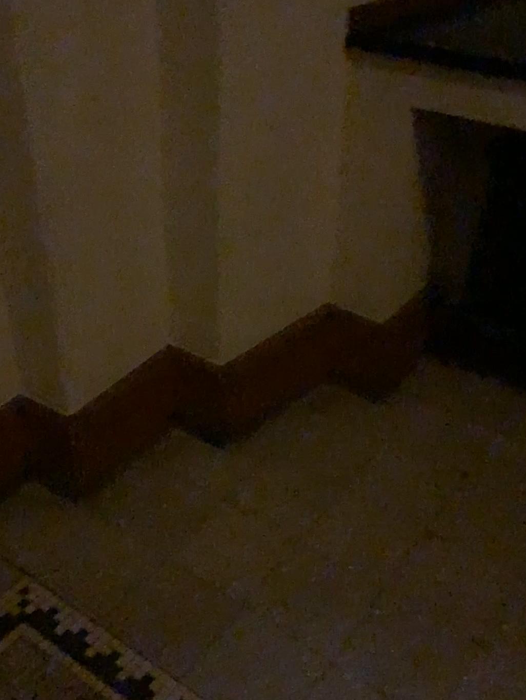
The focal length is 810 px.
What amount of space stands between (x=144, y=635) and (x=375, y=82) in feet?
4.04

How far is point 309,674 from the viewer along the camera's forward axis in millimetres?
1506

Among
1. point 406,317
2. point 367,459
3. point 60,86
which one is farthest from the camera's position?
point 406,317

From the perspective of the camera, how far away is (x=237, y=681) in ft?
4.88

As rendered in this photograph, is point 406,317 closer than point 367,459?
No

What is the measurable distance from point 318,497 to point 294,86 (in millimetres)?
908

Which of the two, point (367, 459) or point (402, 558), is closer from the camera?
point (402, 558)

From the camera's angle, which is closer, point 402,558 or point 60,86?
point 60,86

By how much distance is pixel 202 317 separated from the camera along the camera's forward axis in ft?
6.08

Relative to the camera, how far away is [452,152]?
204 centimetres

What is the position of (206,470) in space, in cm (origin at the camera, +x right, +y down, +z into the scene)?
(-13, 29, 193)

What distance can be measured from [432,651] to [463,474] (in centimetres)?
50

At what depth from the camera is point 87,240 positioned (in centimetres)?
160

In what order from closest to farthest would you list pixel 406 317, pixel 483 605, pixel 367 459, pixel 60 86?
pixel 60 86, pixel 483 605, pixel 367 459, pixel 406 317

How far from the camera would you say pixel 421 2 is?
1.85m

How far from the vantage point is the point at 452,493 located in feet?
6.21

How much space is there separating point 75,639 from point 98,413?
1.62ft

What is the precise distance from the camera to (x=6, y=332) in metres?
1.67

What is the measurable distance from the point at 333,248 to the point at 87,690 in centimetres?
115

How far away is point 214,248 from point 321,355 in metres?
0.56

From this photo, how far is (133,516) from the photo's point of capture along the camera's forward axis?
5.91ft

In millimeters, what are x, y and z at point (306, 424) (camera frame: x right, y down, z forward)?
(109, 189, 2077)

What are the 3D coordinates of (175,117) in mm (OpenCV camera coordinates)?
(-178, -474, 1633)
